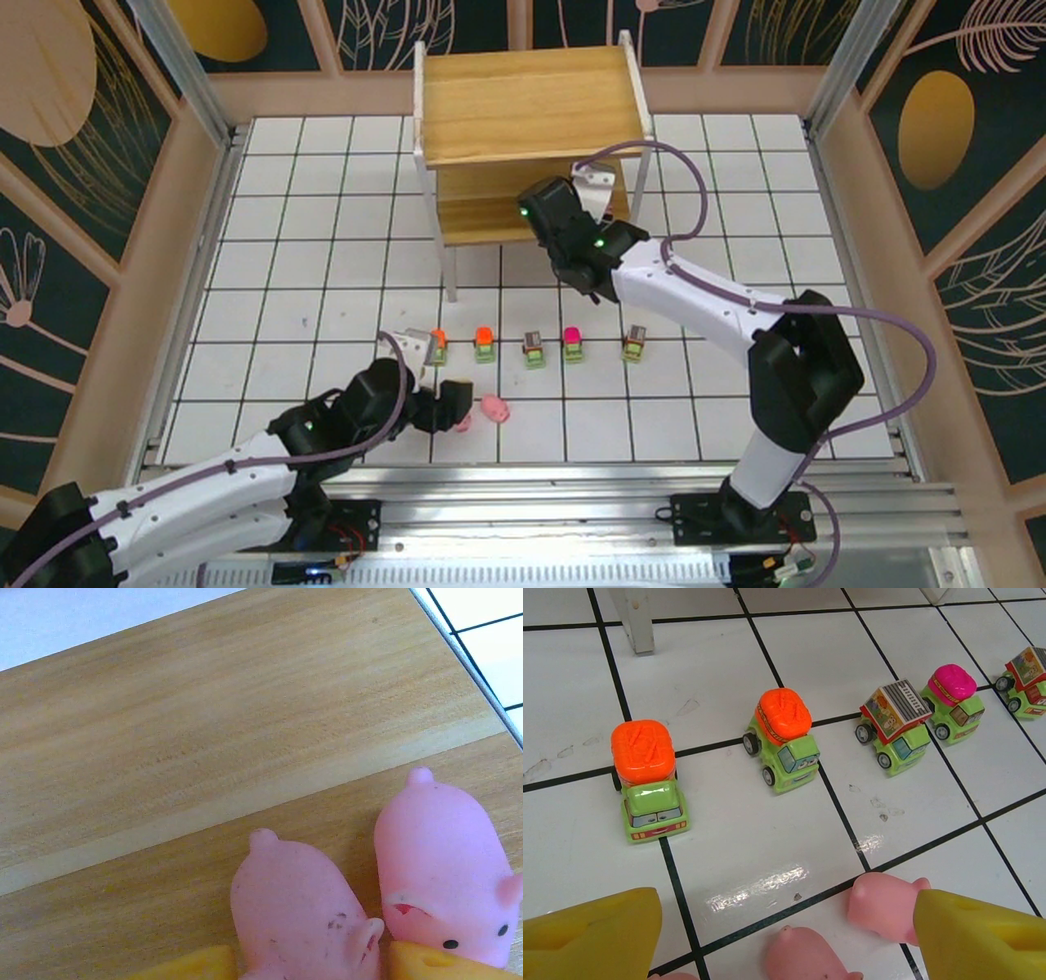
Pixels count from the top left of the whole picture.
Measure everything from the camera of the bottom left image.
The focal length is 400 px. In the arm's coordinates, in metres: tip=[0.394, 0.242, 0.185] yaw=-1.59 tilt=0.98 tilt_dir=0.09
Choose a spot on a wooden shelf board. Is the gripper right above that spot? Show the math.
Wooden shelf board: pixel (181, 755)
Going straight down, the gripper lands at: (310, 965)
Gap right in the image ~ -0.047 m
Gap up in the image ~ 0.076 m
Image right, in the arm's axes = (cos(yaw), sin(yaw)) = (cos(-1.59), sin(-1.59)) = (-0.019, -1.000)
Image up, in the arm's axes = (-sin(yaw), cos(yaw)) = (1.000, -0.019)
Move = gap right * image right + gap up * image up = -0.047 * (-0.019, -1.000) + 0.076 * (1.000, -0.019) = (0.077, 0.046) m
New position = tip + move = (0.394, 0.242) + (0.077, 0.046) = (0.471, 0.288) m
Length of the move = sqrt(0.077**2 + 0.046**2) = 0.090 m
Lined up (within 0.02 m)? 0.090 >= 0.02, so no
